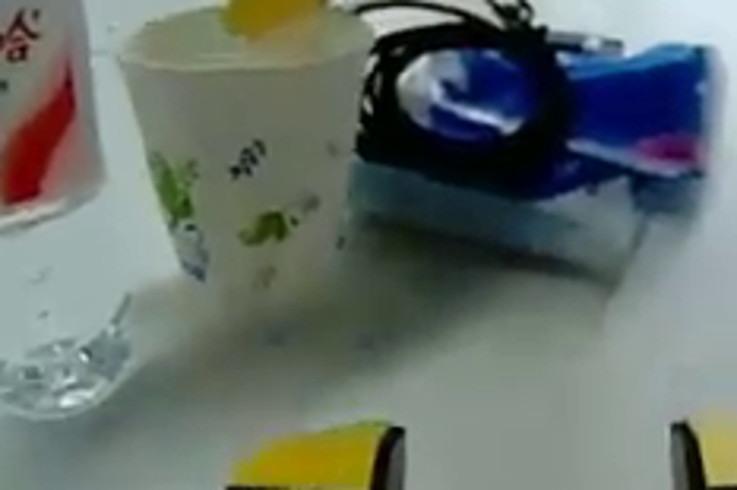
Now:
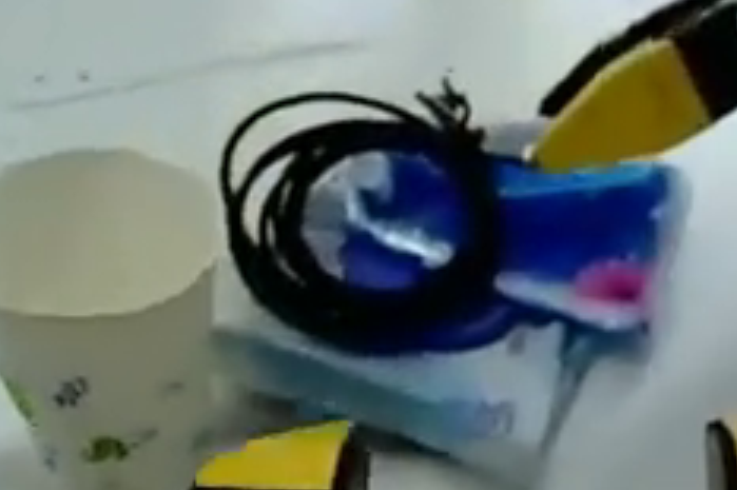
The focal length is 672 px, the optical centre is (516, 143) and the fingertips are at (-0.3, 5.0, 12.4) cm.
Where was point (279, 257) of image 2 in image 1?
[381, 121]
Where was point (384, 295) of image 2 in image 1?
[475, 145]
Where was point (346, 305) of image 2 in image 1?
[443, 152]
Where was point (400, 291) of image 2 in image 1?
[487, 143]
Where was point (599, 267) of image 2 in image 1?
[653, 137]
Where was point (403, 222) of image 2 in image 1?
[481, 104]
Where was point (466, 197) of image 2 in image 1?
[534, 79]
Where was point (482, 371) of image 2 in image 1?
[565, 202]
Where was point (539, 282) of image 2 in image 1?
[604, 145]
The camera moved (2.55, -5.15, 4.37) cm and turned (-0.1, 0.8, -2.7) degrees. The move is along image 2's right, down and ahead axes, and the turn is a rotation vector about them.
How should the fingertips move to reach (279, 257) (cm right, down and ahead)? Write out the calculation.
Match in image 1: (381, 121)
Lens distortion: small
With the camera's turn undone = (381, 121) rotated by (0.1, -0.8, 2.7) degrees = (372, 113)
Disparity in y = 113 − 257 = -144 px
Pixels from centre = 113 − 143 = -30 px
Depth = (focal length × move down − pixels from centre × move ahead) ÷ disparity = (672 × (-5.15) − (-30) × 4.37) ÷ (-144) = (-3460.8 − (-131.1)) ÷ (-144) = -3329.7 ÷ (-144) = 23.1 cm
Right of the camera ≈ -8.6 cm
Down from the camera ≈ 4.2 cm
Offset = (right, down, depth) − fingertips = (-8.6, 4.2, 23.1) − (-0.3, 5.0, 12.4) = (-8.3, -0.8, 10.7) cm
Would closing now pinch that exact spot? no
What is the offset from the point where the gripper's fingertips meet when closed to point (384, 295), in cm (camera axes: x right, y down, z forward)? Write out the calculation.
Match in image 1: (475, 145)
Lens distortion: small
With the camera's turn undone = (475, 145) rotated by (0.1, -0.8, 2.7) degrees = (466, 142)
Disparity in y = 142 − 295 = -153 px
Pixels from centre = 142 − 143 = -1 px
Depth = (focal length × move down − pixels from centre × move ahead) ÷ disparity = (672 × (-5.15) − (-1) × 4.37) ÷ (-153) = (-3460.8 − (-4.37)) ÷ (-153) = -3456.43 ÷ (-153) = 22.6 cm
Right of the camera ≈ -4.6 cm
Down from the camera ≈ 5.3 cm
Offset = (right, down, depth) − fingertips = (-4.6, 5.3, 22.6) − (-0.3, 5.0, 12.4) = (-4.3, 0.3, 10.2) cm
Would closing now pinch that exact spot? no
